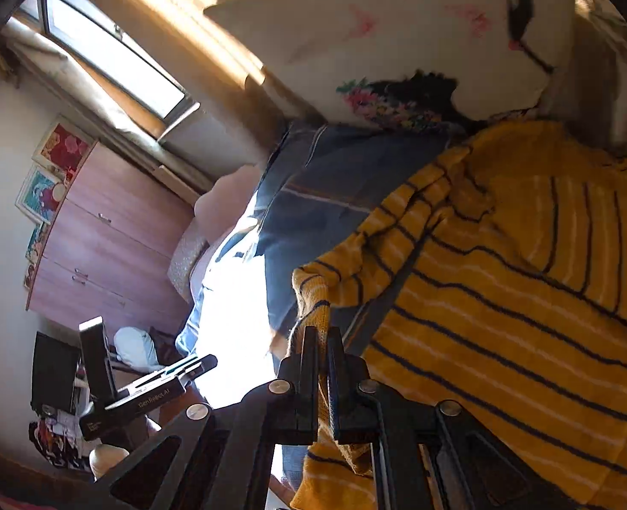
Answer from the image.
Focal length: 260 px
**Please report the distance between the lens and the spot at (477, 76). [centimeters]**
Roughly 15.2 centimetres from the viewpoint.

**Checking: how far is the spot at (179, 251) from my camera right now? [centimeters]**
Looks like 149.5 centimetres.

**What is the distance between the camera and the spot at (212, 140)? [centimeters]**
About 96.8 centimetres.

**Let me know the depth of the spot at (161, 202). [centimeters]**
The spot at (161, 202) sits about 145.8 centimetres away.

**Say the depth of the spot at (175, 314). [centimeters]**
Depth: 169.1 centimetres.

